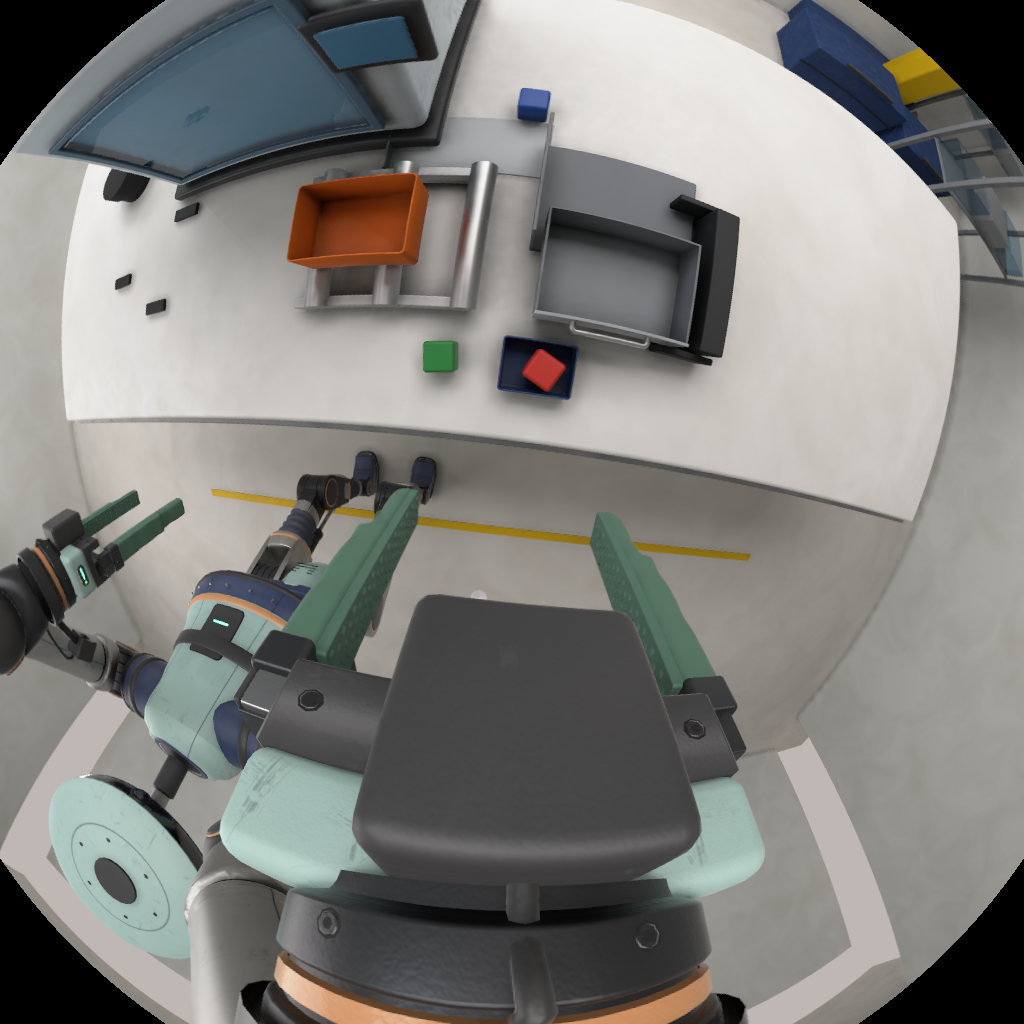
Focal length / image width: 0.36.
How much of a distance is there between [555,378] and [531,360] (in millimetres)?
47

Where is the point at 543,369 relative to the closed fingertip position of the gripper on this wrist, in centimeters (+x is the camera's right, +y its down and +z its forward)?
(5.1, -22.3, 37.9)

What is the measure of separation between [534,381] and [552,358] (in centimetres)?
4.6

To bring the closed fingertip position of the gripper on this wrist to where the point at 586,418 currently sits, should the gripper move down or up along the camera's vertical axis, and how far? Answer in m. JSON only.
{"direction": "up", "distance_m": 0.167}

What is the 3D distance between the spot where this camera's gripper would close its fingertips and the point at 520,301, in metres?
0.519

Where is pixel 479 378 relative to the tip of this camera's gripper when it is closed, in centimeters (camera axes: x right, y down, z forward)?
(-5.3, -23.0, 43.8)

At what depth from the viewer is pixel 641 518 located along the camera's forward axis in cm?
160.6

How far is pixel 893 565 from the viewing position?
69.97 inches

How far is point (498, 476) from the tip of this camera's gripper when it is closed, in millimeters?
1367

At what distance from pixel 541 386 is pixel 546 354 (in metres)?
0.052

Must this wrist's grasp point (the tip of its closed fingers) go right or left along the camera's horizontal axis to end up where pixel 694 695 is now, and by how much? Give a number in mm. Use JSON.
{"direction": "right", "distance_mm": 39}

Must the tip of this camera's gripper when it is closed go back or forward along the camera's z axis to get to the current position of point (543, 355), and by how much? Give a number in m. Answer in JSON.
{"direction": "forward", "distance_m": 0.370}

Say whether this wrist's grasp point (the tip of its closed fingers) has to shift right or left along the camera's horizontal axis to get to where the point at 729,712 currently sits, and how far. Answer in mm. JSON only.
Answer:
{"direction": "right", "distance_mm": 54}

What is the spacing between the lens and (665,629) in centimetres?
9.5

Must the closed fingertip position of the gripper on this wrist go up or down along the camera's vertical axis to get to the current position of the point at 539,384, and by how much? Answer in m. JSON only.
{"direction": "up", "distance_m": 0.202}

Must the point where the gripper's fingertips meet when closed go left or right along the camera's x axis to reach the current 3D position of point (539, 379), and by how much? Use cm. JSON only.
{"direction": "right", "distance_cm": 4.5}

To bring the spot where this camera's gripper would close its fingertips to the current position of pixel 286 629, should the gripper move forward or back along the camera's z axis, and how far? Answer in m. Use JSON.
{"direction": "back", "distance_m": 0.093}

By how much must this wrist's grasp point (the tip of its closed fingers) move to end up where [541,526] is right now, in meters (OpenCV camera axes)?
(0.131, 0.061, 1.455)

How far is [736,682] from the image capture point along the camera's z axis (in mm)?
2162

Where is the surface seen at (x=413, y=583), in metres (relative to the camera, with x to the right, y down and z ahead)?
(-0.482, 0.350, 1.758)
